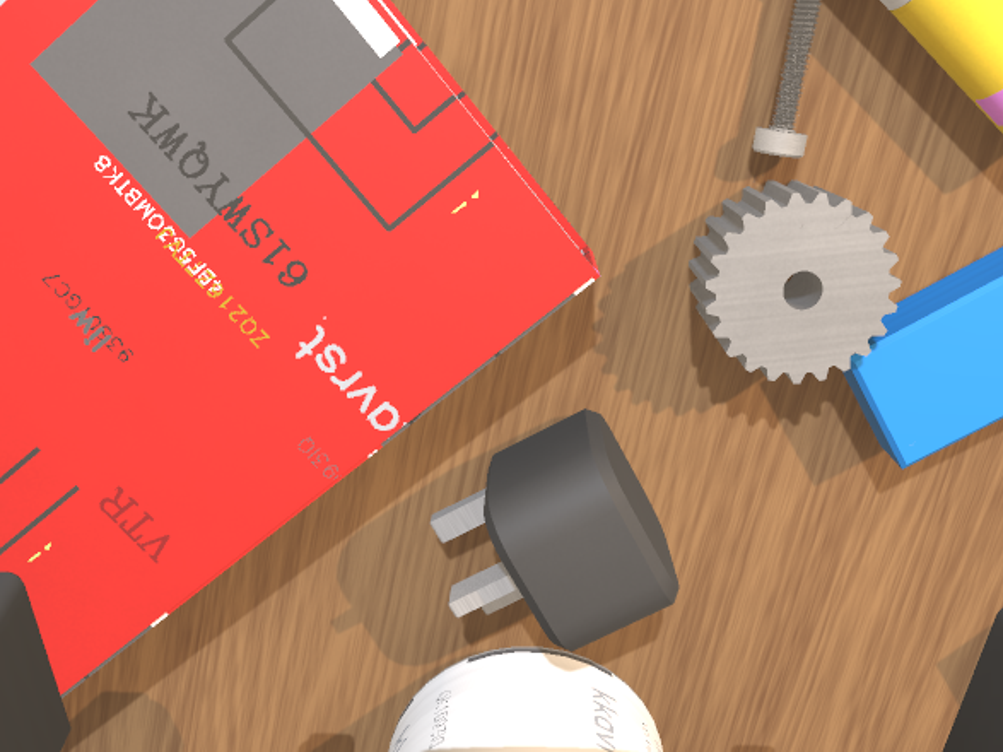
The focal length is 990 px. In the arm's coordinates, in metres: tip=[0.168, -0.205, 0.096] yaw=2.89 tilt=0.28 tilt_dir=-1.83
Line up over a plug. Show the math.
Plug: pixel (566, 535)
Where the gripper would land: (523, 319)
Gap right in the image ≈ 0.010 m
Gap up in the image ≈ -0.035 m
Image right, in the arm's axes = (cos(yaw), sin(yaw)) = (cos(2.89), sin(2.89)) = (-0.969, 0.249)
Image up, in the arm's axes = (-sin(yaw), cos(yaw)) = (-0.249, -0.969)
Move = gap right · image right + gap up · image up = 0.010 · (-0.969, 0.249) + (-0.035) · (-0.249, -0.969) = (-0.001, 0.036) m
New position = tip + move = (0.168, -0.205) + (-0.001, 0.036) = (0.167, -0.169) m
Length of the move = √((-0.001)² + 0.036²) = 0.036 m
Already lined up (within 0.02 m)? 0.036 ≥ 0.02, so no
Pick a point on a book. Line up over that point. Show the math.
Book: pixel (228, 257)
Where the gripper would land: (523, 319)
Gap right in the image ≈ -0.061 m
Gap up in the image ≈ 0.018 m
Image right, in the arm's axes = (cos(yaw), sin(yaw)) = (cos(2.89), sin(2.89)) = (-0.969, 0.249)
Image up, in the arm's axes = (-sin(yaw), cos(yaw)) = (-0.249, -0.969)
Move = gap right · image right + gap up · image up = -0.061 · (-0.969, 0.249) + 0.018 · (-0.249, -0.969) = (0.055, -0.033) m
New position = tip + move = (0.168, -0.205) + (0.055, -0.033) = (0.223, -0.238) m
Length of the move = √(0.055² + (-0.033)²) = 0.064 m
Already lined up (within 0.02 m)? 0.064 ≥ 0.02, so no
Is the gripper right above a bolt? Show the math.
Bolt: pixel (795, 62)
Where the gripper would land: (523, 319)
Gap right in the image ≈ 0.056 m
Gap up in the image ≈ 0.062 m
Image right, in the arm's axes = (cos(yaw), sin(yaw)) = (cos(2.89), sin(2.89)) = (-0.969, 0.249)
Image up, in the arm's axes = (-sin(yaw), cos(yaw)) = (-0.249, -0.969)
Move = gap right · image right + gap up · image up = 0.056 · (-0.969, 0.249) + 0.062 · (-0.249, -0.969) = (-0.070, -0.046) m
New position = tip + move = (0.168, -0.205) + (-0.070, -0.046) = (0.098, -0.251) m
Length of the move = √((-0.070)² + (-0.046)²) = 0.084 m
Lined up (within 0.02 m)? 0.084 ≥ 0.02, so no
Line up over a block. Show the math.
Block: pixel (981, 340)
Where the gripper would land: (523, 319)
Gap right in the image ≈ 0.102 m
Gap up in the image ≈ 0.005 m (measured in the arm's xy plane; from this camera angle, the point appears below the landing spot)
Image right, in the arm's axes = (cos(yaw), sin(yaw)) = (cos(2.89), sin(2.89)) = (-0.969, 0.249)
Image up, in the arm's axes = (-sin(yaw), cos(yaw)) = (-0.249, -0.969)
Move = gap right · image right + gap up · image up = 0.102 · (-0.969, 0.249) + 0.005 · (-0.249, -0.969) = (-0.100, 0.021) m
New position = tip + move = (0.168, -0.205) + (-0.100, 0.021) = (0.068, -0.184) m
Length of the move = √((-0.100)² + 0.021²) = 0.102 m
Already lined up (within 0.02 m)? 0.102 ≥ 0.02, so no
